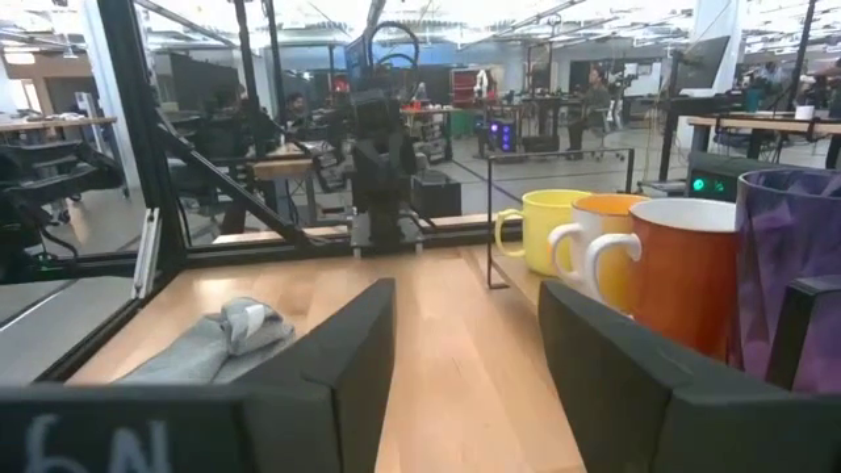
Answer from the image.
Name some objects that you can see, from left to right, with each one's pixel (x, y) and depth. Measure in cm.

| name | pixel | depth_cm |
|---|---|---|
| black monitor | [209, 87] | 290.7 |
| yellow mug | [543, 210] | 47.9 |
| yellow mug | [594, 216] | 39.6 |
| orange mug | [682, 281] | 30.8 |
| black monitor | [699, 66] | 322.8 |
| purple plastic cup | [789, 221] | 23.4 |

